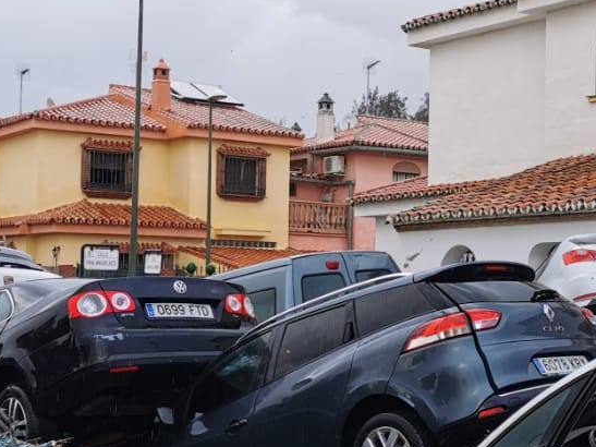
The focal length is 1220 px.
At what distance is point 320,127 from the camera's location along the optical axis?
44.7 m

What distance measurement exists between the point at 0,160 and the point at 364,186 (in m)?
11.5

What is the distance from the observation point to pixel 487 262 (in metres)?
7.86

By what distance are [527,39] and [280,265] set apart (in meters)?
12.4

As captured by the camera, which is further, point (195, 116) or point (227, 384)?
point (195, 116)

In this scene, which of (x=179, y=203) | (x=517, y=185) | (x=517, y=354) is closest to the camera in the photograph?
(x=517, y=354)

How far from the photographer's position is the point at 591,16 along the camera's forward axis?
826 inches

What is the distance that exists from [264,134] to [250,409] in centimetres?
3112

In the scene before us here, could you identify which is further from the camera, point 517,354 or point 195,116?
point 195,116

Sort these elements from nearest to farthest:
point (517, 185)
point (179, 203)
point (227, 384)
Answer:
1. point (227, 384)
2. point (517, 185)
3. point (179, 203)

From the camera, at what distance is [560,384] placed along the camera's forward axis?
5.42m

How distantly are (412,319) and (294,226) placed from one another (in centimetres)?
3360

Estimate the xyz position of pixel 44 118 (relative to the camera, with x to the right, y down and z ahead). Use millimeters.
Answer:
(-7166, -3008, 36503)

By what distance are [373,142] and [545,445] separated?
3560 centimetres

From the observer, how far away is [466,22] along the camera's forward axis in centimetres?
2404

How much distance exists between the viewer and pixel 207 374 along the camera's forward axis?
876cm

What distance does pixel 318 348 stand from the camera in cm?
805

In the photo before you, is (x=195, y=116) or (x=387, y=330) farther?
(x=195, y=116)

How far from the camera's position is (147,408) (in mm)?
9082

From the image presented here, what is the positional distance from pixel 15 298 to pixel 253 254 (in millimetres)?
26907

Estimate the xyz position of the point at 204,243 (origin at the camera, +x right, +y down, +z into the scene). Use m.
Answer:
(-2.77, 0.61, 37.85)

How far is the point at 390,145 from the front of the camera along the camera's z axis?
4069cm

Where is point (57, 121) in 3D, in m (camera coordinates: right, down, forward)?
(-6.83, -2.93, 36.61)
